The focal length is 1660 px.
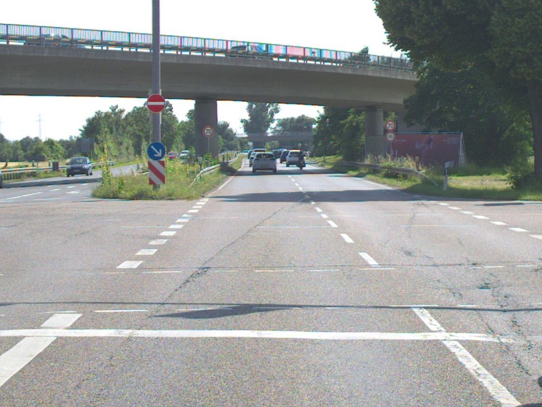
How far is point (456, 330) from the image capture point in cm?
1413

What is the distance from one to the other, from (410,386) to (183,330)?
11.0ft

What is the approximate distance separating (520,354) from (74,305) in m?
5.15

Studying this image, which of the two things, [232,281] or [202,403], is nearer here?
[202,403]

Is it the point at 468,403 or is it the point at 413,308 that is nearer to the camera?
the point at 468,403

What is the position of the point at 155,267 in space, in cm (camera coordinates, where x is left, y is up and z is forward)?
(147, -81, 2115)

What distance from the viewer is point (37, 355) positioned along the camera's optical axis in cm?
1215

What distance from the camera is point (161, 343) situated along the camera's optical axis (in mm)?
12955

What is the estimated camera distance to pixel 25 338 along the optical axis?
13.2 meters

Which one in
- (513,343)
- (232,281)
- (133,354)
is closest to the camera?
(133,354)

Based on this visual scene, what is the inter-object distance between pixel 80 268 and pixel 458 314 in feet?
22.6

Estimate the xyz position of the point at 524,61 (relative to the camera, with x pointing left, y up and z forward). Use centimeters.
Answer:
(-920, 512, 6020)

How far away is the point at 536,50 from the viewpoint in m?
59.1

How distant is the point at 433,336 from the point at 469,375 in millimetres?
2392

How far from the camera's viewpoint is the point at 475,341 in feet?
43.7

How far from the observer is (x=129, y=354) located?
1232 cm

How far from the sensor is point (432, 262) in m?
22.9

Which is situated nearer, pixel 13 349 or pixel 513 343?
pixel 13 349

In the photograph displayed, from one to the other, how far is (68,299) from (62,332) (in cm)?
300

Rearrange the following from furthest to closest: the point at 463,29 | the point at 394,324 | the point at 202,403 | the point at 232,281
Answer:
the point at 463,29, the point at 232,281, the point at 394,324, the point at 202,403

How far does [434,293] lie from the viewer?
17.9 m

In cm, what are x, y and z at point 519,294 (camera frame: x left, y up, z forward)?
(-267, -96, 1786)

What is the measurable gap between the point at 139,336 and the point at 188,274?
685 centimetres
